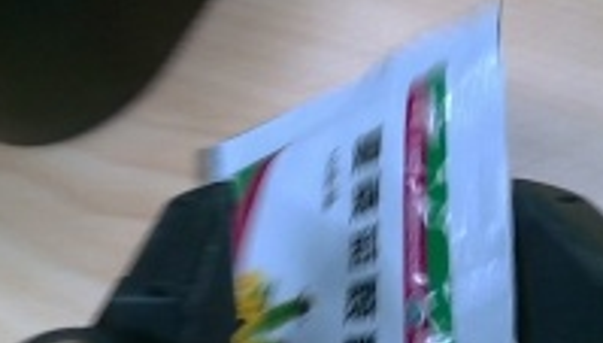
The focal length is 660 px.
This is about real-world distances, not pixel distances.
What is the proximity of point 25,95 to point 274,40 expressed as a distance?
0.06 meters

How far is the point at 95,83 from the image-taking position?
16.9cm

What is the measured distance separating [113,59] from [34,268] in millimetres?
57

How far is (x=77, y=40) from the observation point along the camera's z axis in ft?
0.51

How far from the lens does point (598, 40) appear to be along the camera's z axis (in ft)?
0.51

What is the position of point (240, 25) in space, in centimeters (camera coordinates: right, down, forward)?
(-1.7, -4.0, 18.4)

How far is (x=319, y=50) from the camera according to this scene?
0.569 feet

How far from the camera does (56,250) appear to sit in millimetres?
168

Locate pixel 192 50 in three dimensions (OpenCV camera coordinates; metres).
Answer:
(-0.030, -0.034, 0.185)

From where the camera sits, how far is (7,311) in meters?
0.16

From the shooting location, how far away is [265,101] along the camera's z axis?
0.17 m

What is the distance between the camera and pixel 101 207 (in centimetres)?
17.0

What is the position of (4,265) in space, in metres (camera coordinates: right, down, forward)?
(-0.076, 0.024, 0.170)

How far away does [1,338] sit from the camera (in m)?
0.16

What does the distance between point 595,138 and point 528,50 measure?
0.091 ft
